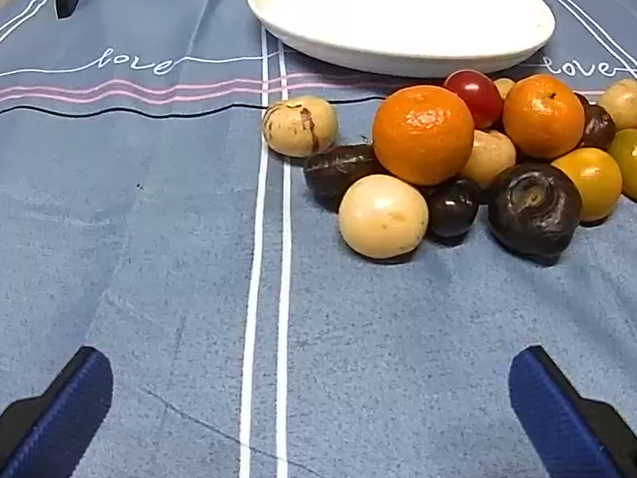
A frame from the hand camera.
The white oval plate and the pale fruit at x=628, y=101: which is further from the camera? the white oval plate
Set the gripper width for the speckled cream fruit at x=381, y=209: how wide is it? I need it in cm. 3.8 centimeters
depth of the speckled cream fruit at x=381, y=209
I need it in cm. 20.7 centimeters
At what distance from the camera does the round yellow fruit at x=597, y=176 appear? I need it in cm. 21.6 centimeters
